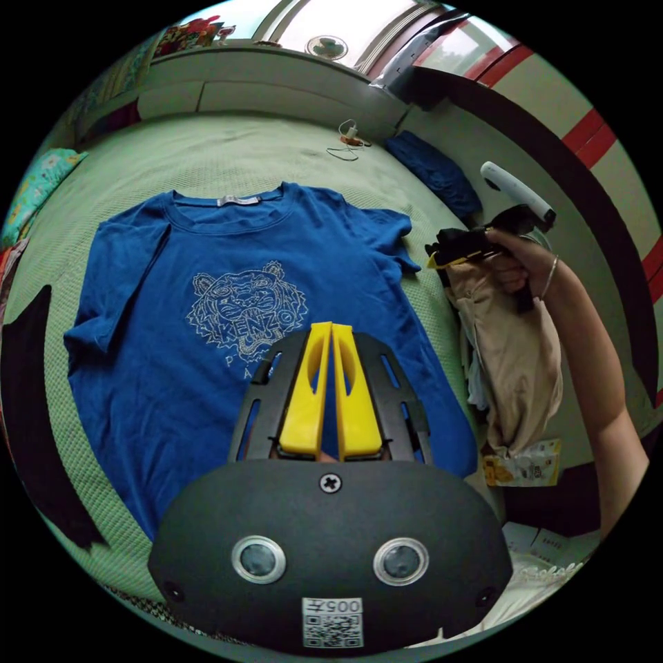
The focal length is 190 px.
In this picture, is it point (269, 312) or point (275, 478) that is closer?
point (275, 478)

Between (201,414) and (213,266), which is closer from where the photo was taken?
(201,414)

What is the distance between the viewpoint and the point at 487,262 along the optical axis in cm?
35.1

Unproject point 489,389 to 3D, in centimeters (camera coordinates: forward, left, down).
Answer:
(32.7, -32.9, 11.1)

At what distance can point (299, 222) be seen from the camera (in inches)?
15.02

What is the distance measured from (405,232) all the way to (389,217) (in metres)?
0.079

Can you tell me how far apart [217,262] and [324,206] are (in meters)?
0.313

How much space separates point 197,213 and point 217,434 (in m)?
0.412

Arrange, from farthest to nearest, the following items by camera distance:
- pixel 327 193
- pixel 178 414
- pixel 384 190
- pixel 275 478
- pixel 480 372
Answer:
1. pixel 384 190
2. pixel 327 193
3. pixel 480 372
4. pixel 178 414
5. pixel 275 478

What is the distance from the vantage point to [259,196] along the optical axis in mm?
367

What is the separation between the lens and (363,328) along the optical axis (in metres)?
0.357

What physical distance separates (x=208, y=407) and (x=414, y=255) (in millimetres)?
618

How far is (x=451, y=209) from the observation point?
1125 mm

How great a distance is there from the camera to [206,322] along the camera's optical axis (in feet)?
0.816

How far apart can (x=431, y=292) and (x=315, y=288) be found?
33.2cm

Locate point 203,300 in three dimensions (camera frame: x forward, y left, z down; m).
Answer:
(0.256, 0.202, -0.058)

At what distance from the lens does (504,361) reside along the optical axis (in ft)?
0.971

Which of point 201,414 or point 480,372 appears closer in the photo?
point 201,414

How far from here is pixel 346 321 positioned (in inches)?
13.72

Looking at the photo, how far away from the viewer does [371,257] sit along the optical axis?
1.387 feet

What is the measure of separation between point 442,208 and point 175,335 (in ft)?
4.938

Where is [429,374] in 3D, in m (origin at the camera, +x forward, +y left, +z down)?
(0.377, -0.199, 0.078)

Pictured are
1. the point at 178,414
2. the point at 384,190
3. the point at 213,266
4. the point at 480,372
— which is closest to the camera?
the point at 178,414
